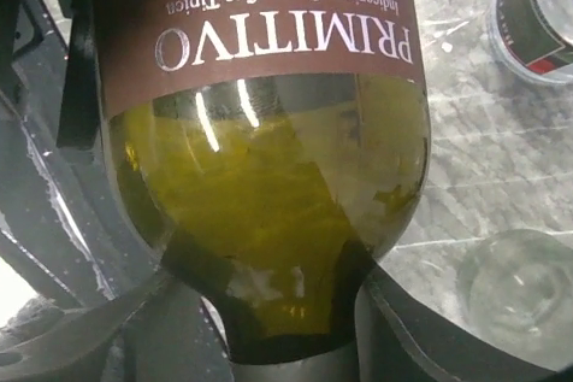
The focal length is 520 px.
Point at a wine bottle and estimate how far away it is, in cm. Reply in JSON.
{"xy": [266, 133], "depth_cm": 9.5}
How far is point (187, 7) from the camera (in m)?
0.095
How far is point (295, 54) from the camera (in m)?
0.095
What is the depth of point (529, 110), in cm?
36.9
